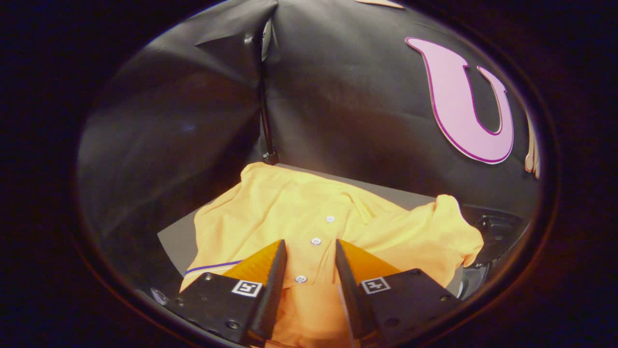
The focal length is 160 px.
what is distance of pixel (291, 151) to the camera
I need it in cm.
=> About 32.3 cm
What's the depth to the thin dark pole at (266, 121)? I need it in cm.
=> About 30.3 cm
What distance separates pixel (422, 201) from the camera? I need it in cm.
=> About 21.2 cm
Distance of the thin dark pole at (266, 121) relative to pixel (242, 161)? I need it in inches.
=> About 4.3 in
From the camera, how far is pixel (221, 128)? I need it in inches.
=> About 9.7 in
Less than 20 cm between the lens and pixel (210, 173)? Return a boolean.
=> False
